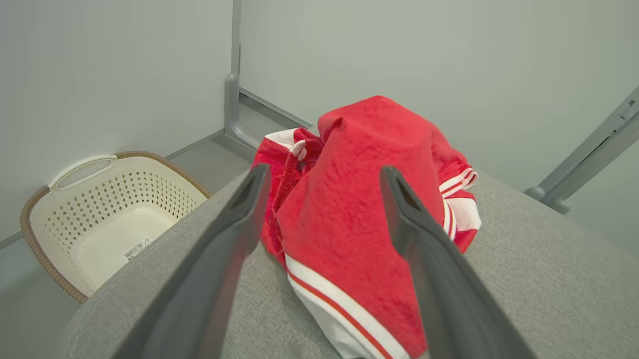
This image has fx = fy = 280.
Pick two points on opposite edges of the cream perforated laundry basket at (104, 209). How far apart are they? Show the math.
Real span ≈ 26.0 cm
Endpoints: (40, 263), (164, 159)
Span in pixels = √((164 - 40)² + (263 - 159)²) = 162 px
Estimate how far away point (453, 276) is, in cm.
6.4
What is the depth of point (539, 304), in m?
0.252
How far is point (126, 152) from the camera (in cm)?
54.4
